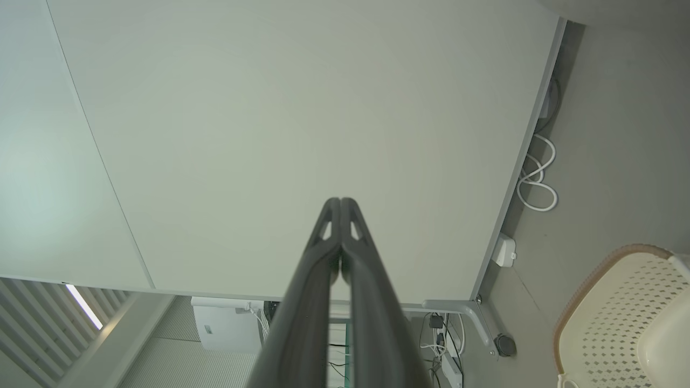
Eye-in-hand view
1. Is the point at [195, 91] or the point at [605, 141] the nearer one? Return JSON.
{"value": "point at [605, 141]"}
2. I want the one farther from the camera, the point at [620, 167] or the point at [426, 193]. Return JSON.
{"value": "point at [426, 193]"}
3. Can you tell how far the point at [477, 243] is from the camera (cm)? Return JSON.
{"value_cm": 83}
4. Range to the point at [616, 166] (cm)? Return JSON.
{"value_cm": 49}
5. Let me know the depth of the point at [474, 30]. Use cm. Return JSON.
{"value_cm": 56}
